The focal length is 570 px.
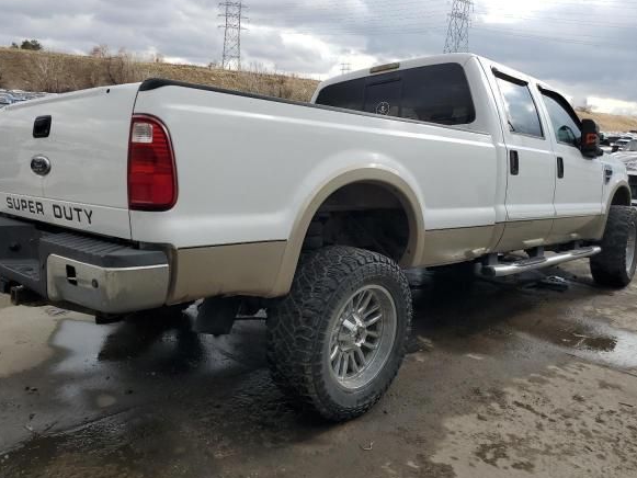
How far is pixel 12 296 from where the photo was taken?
2.77 metres

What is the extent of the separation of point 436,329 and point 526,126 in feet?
5.74

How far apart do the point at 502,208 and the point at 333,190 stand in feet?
5.87

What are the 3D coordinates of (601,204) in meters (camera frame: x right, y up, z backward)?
(2.79, 0.34, -5.62)

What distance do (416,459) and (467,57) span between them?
9.37ft

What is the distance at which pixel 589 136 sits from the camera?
5107 millimetres

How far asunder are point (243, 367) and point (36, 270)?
4.74 ft

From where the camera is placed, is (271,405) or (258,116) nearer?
(258,116)

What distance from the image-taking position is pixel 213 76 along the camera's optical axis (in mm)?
58304

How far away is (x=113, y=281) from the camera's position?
6.94 ft

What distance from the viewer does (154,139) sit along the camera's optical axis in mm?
2148

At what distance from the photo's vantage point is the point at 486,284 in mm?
6185

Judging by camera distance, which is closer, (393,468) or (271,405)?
(393,468)

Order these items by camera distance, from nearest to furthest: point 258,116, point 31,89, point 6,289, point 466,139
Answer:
point 258,116 → point 6,289 → point 466,139 → point 31,89

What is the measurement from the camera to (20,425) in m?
2.79

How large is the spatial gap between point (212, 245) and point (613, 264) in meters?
5.15

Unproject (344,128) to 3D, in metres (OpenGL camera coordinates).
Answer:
(0.13, 0.54, -2.79)

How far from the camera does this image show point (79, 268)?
87.4 inches

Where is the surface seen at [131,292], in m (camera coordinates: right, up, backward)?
(-0.71, -0.20, -2.14)

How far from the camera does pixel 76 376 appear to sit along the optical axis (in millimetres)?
3384

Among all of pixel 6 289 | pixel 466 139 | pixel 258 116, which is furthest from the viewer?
pixel 466 139

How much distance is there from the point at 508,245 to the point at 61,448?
10.7 feet
